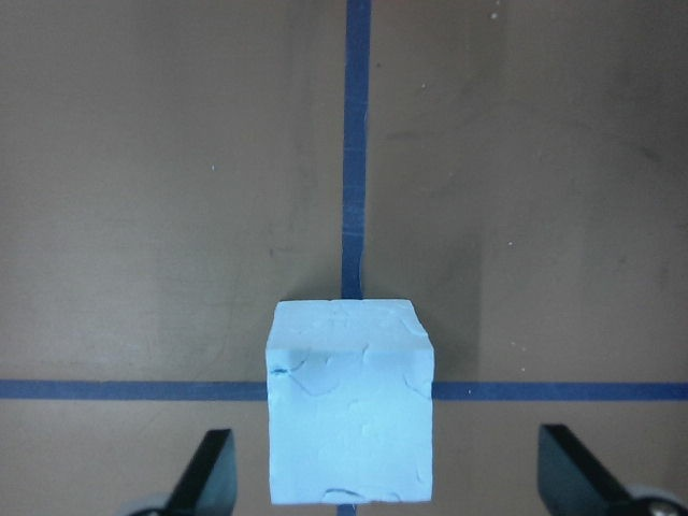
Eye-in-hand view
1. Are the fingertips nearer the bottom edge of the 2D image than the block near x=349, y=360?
yes
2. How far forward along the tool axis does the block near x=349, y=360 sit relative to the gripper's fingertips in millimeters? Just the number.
15
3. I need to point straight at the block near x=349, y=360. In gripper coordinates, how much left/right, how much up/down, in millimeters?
left 11, up 21
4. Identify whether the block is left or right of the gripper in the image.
left
